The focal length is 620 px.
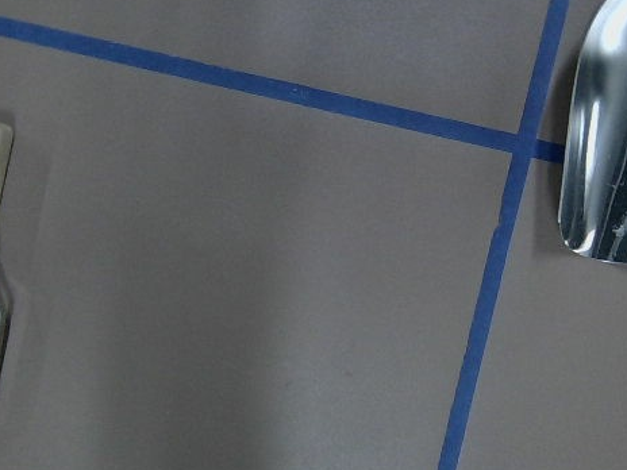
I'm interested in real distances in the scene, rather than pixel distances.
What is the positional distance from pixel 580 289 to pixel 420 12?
0.551ft

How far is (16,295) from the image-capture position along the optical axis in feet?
1.091

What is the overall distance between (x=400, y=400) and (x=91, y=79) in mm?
234

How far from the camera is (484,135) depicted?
1.068 feet

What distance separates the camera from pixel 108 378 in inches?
13.13

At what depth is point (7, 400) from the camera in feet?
1.097

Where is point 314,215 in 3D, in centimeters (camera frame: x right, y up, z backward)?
(0.0, 1.0, -32.9)

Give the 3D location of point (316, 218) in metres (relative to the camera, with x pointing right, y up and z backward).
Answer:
(0.002, 0.009, -0.329)

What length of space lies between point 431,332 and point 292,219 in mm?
95

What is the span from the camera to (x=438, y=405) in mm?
331

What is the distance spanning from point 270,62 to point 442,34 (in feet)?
0.296

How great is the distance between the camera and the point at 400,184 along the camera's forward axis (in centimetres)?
32.7

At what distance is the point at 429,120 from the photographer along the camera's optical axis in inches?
12.83

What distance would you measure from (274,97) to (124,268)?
11.9cm

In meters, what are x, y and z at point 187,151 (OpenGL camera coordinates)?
(-0.066, 0.043, -0.329)

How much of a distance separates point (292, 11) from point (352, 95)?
0.053m

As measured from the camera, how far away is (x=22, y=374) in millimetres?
334

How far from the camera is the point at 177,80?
328mm
